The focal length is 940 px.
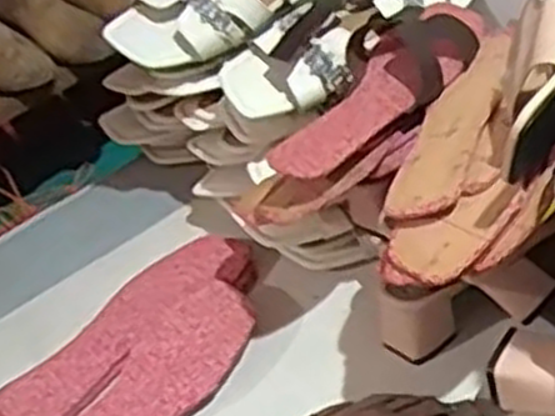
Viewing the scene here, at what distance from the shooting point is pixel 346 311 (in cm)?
82.9

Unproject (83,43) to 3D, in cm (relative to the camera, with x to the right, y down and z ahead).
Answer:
(-22.4, -19.5, 118.8)

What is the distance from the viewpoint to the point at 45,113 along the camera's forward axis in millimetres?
1209

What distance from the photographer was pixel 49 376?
0.813 m

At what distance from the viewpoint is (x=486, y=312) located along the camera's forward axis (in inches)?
30.20

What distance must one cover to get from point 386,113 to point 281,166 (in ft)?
0.302

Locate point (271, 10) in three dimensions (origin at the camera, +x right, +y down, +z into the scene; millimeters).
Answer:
(-3, -181, 884)

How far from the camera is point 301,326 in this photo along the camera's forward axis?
0.831 meters

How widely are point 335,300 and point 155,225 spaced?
0.234m

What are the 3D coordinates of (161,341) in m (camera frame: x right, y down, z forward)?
(-0.092, 0.110, 0.805)

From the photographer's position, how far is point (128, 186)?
42.33 inches

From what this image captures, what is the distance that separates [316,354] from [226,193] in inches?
7.79

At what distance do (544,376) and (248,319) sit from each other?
0.879 ft

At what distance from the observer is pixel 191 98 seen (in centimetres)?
90.9

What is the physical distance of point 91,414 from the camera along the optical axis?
2.522ft

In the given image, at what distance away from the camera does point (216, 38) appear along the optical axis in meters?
0.871

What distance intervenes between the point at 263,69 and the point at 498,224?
300 mm
